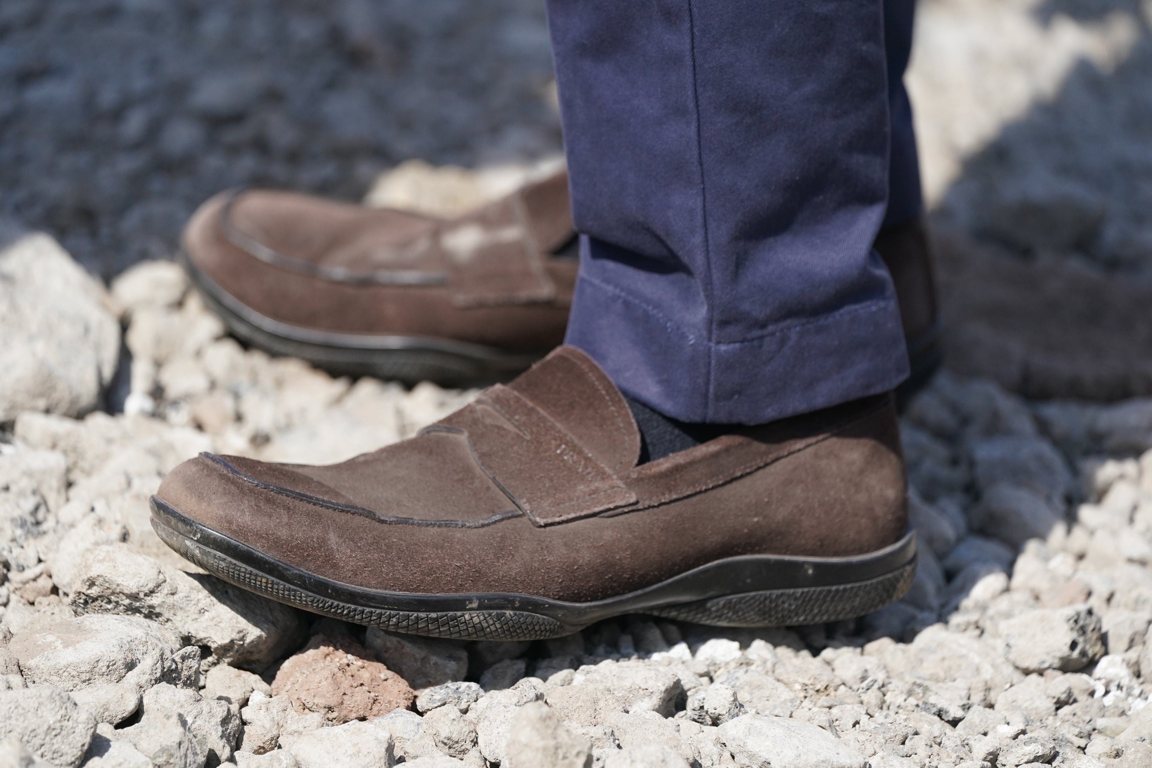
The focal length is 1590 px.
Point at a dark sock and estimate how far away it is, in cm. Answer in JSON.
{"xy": [668, 432], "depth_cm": 64.0}
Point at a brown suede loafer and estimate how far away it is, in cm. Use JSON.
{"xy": [561, 519], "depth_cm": 61.7}
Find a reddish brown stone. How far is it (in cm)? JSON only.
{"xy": [340, 682], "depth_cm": 60.5}
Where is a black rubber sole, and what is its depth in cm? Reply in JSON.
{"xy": [555, 617], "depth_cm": 62.2}
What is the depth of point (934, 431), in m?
0.838
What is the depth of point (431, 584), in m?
0.605
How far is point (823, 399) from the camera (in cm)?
62.4
